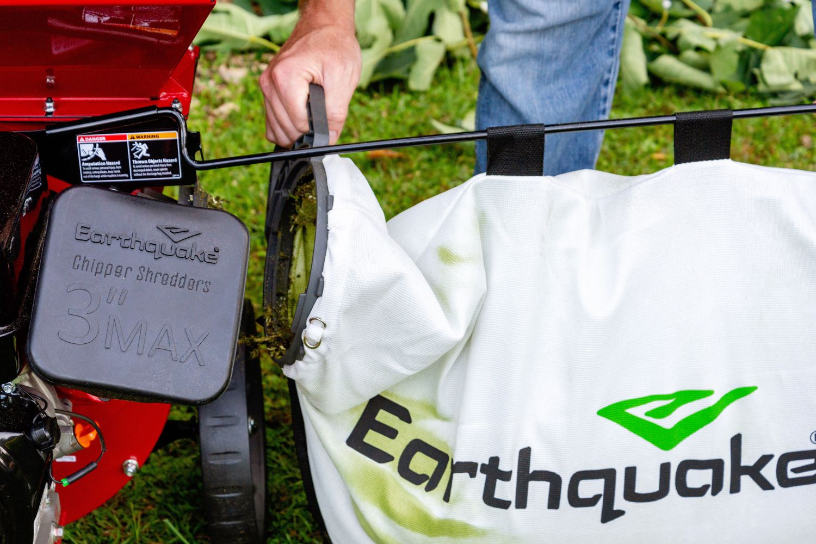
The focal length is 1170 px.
The black plastic panel located at [138, 297]: how wide?
Answer:
Looks like 17.8 cm.
So how far away from us is the black plastic panel located at [138, 297] in this picture?
Answer:
I'd estimate 100.8 cm.
depth of the warning safety label
Answer:
Around 111.0 cm.
how long the warning safety label is?
Answer:
I'd put the warning safety label at 9.6 cm.
Along the viewing direction, how far away is the black cable located at [91, 464]?
Answer:
112.9 cm, roughly.
